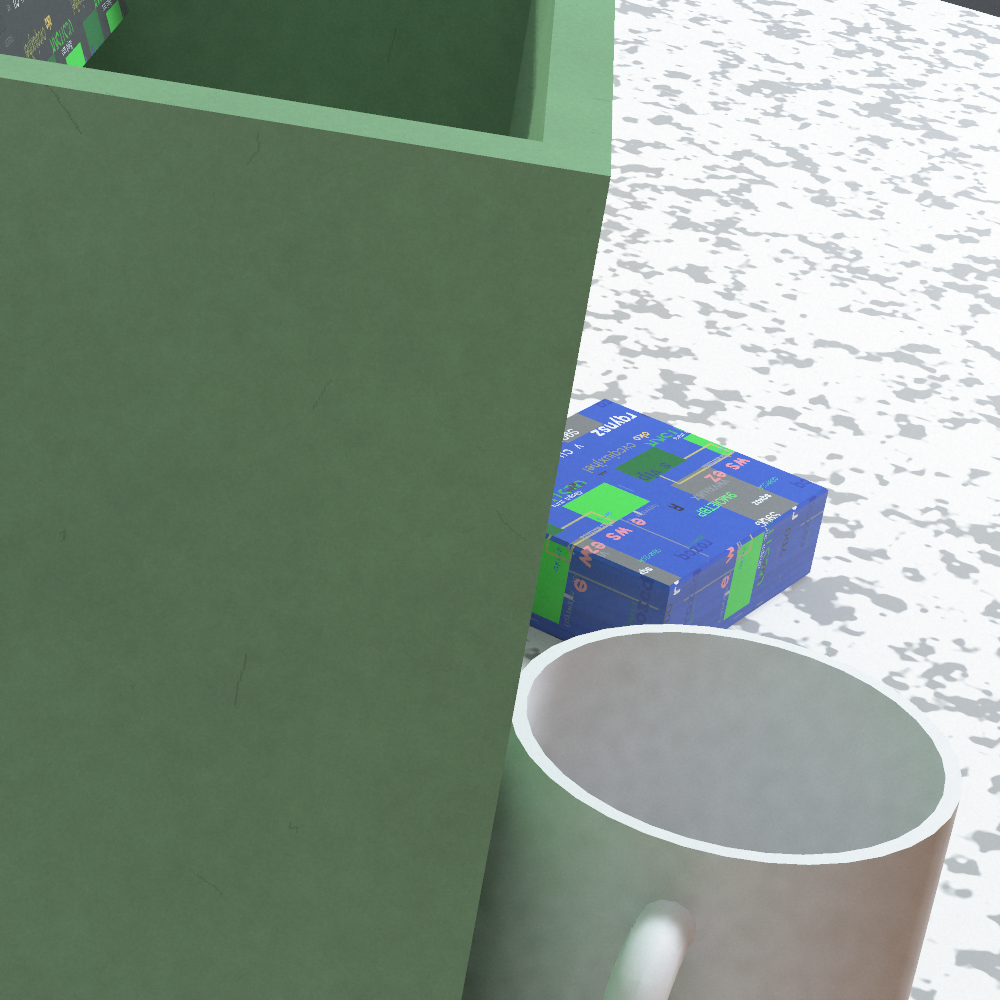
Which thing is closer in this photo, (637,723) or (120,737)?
(120,737)

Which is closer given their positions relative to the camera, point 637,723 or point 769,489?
point 637,723

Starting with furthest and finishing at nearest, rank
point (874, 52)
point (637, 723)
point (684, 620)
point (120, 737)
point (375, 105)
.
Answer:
1. point (874, 52)
2. point (684, 620)
3. point (375, 105)
4. point (637, 723)
5. point (120, 737)

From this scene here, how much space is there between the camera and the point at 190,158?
1.304ft

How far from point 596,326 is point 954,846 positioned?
0.923 feet

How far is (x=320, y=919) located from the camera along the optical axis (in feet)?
1.46

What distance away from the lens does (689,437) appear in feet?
2.65

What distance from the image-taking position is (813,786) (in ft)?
1.95

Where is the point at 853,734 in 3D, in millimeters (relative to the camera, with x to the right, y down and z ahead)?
(66, 44, 584)

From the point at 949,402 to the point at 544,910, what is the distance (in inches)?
16.43

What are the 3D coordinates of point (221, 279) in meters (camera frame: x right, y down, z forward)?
(-0.036, -0.029, 0.404)

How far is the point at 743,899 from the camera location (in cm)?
52.0

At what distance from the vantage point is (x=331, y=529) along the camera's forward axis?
41.9 cm

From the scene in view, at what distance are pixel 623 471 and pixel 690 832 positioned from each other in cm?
19.1

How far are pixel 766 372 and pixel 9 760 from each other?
1.680 feet

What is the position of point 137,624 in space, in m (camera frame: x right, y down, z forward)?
(-0.050, 0.017, 0.427)

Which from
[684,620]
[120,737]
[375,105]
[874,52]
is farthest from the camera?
[874,52]

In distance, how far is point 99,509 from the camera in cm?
41.9

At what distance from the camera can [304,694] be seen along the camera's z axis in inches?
16.95

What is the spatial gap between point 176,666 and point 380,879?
0.143 feet

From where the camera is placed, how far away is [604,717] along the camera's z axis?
0.59 metres

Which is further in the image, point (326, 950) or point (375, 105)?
point (375, 105)

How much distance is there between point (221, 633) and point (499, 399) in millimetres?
52
